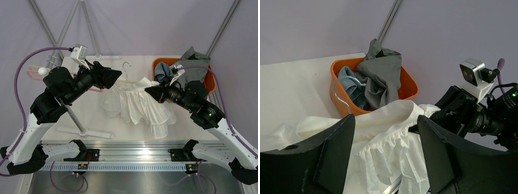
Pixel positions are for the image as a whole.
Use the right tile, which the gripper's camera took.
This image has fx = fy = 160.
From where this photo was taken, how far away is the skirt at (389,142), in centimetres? 28.9 cm, roughly.
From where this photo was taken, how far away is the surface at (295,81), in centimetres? 68.7 cm, roughly.
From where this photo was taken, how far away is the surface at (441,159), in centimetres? 8.9 cm, roughly.
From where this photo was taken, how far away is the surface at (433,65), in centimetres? 83.8 cm, roughly.
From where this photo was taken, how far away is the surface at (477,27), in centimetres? 65.1 cm, roughly.
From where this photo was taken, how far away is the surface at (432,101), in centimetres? 90.8 cm, roughly.
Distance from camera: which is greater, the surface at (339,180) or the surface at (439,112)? Looks like the surface at (439,112).
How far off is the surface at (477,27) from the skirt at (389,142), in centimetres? I get 63.9 cm.
